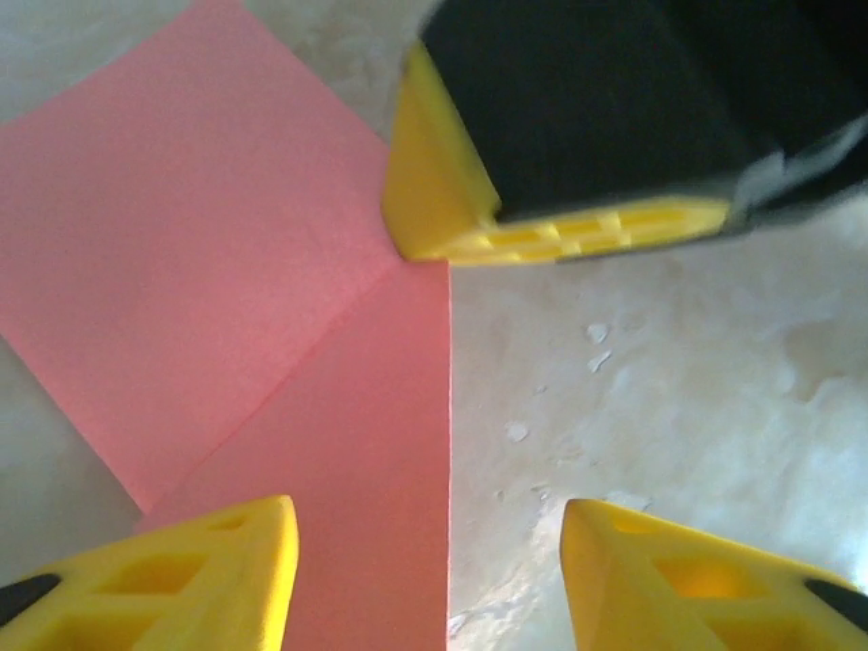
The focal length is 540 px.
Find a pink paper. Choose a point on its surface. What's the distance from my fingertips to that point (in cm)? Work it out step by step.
Where the fingertips would meet: pixel (429, 524), depth: about 9.4 cm
Pink paper: pixel (191, 231), depth: about 14.8 cm
Forward = object depth - fingertip depth = 14.8 - 9.4 = 5.4 cm
Right of the fingertips: about -6.6 cm
Down from the fingertips: about -6.2 cm
Straight-line distance = sqrt(forward^2 + right^2 + down^2) = sqrt(5.4^2 + (-6.6)^2 + (-6.2)^2) = 10.5 cm
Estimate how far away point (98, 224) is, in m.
0.142
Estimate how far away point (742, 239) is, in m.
0.218
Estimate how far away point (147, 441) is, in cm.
13.2
